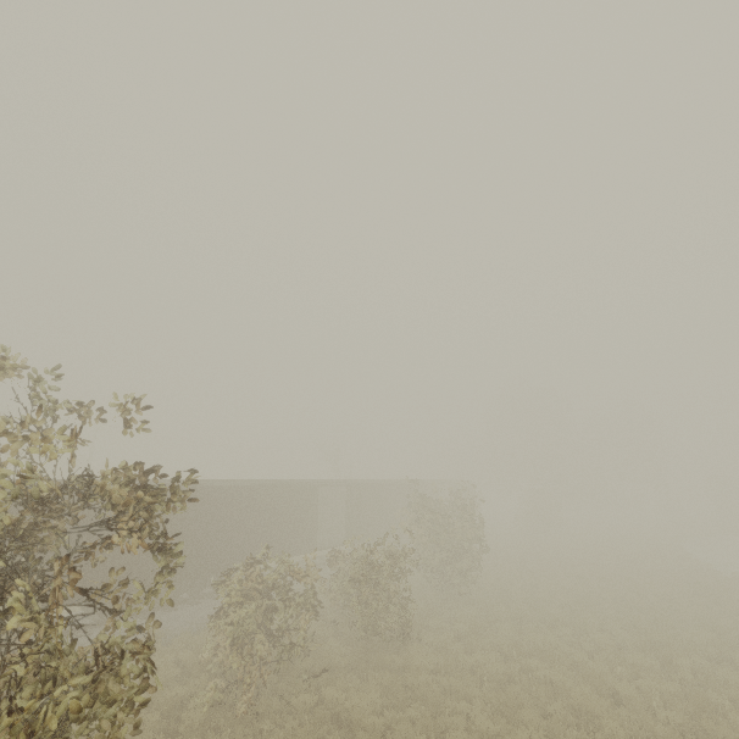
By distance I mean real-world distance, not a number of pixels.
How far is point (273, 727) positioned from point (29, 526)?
25.6 ft

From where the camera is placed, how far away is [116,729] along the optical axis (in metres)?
3.94

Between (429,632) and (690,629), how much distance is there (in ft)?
32.1

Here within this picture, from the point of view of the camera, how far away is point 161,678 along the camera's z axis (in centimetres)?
1092

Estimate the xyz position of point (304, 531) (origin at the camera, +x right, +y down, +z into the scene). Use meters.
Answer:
(-3.66, 9.14, 21.87)

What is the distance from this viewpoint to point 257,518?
63.6ft

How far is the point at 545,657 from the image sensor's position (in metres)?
12.1

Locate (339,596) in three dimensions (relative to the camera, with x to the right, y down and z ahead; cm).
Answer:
(-112, 854, 1462)

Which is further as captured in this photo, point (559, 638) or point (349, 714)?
point (559, 638)

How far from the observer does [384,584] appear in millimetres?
12722

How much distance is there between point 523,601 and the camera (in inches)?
691

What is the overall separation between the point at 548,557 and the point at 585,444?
30940 mm

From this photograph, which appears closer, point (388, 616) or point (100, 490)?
point (100, 490)

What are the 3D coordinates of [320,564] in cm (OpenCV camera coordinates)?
(-299, 1185, 2363)

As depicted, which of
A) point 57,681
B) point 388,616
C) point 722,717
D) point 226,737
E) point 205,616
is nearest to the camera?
point 57,681

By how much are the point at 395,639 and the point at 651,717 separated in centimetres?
721

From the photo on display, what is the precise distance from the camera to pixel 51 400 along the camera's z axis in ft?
17.7

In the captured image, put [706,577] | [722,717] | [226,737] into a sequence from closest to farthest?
[226,737]
[722,717]
[706,577]

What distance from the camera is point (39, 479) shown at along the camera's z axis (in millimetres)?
3743

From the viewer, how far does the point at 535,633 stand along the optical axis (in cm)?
1370

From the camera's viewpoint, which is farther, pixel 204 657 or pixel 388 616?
pixel 388 616
